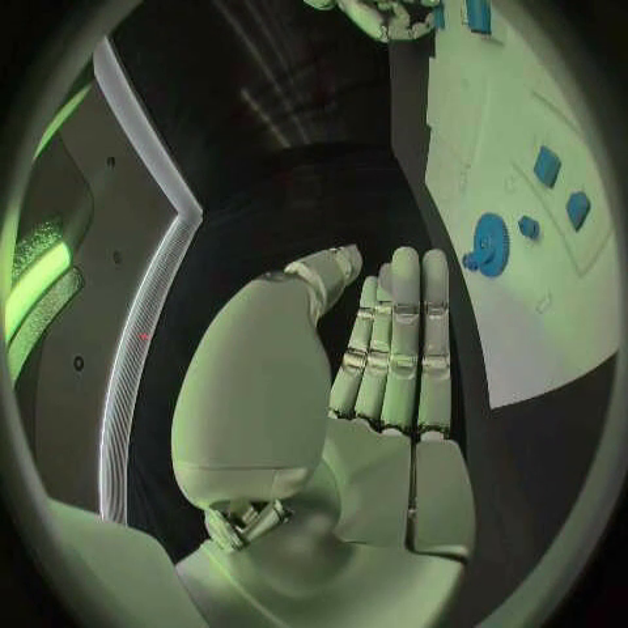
Input: Is it the surface at (452, 185) or the surface at (161, 300) that's closer to the camera?
a) the surface at (161, 300)
b) the surface at (452, 185)
Output: b
Input: From where the camera is, is the surface at (455, 310) the more distant one compared to the surface at (161, 232)?
a) Yes
b) No
Output: b
Input: Let me know the depth of the surface at (469, 373).
a) 225 mm
b) 403 mm
c) 125 mm
Output: a
Input: Measure how far the surface at (455, 310) and the surface at (169, 213) are from each other.
a) 1270 mm
b) 2241 mm
Output: b
Input: Guess how far the surface at (191, 200) is from the lens.
a) 1510 mm
b) 2412 mm
Output: a
Input: How far back from the lens is the surface at (169, 213)?
a) 2232 mm
b) 1348 mm
Output: b
Input: How far from the surface at (191, 200) is the surface at (161, 232)?
a) 266 mm
b) 162 mm
c) 437 mm
Output: c
